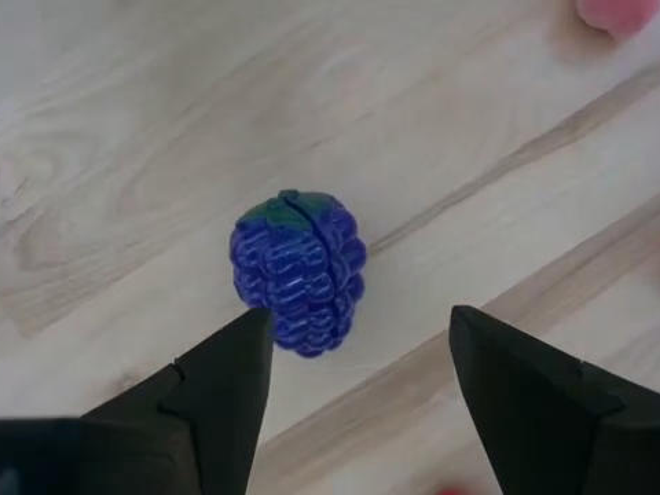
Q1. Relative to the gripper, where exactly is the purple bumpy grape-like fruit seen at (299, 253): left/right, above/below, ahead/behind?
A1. Left 0.7 inches, up 0.2 inches and forward 1.5 inches

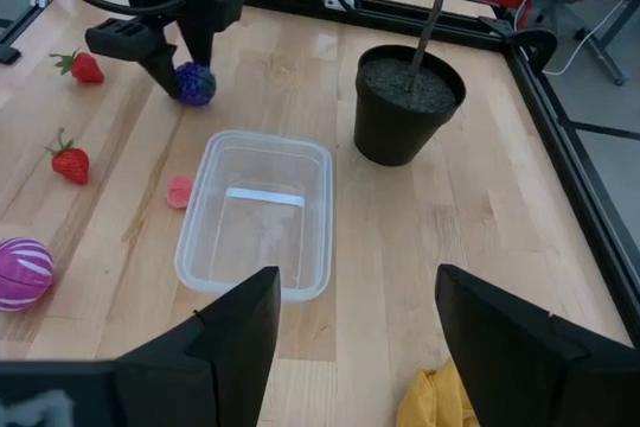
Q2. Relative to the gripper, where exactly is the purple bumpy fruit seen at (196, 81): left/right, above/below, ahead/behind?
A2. Left 6.0 inches, up 1.8 inches and forward 14.5 inches

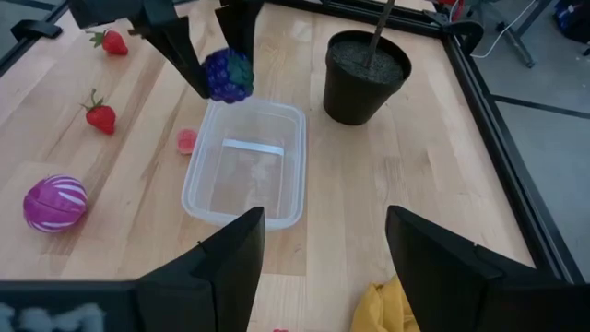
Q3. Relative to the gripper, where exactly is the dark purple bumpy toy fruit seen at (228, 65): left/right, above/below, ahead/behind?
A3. Left 2.8 inches, up 1.9 inches and forward 7.1 inches

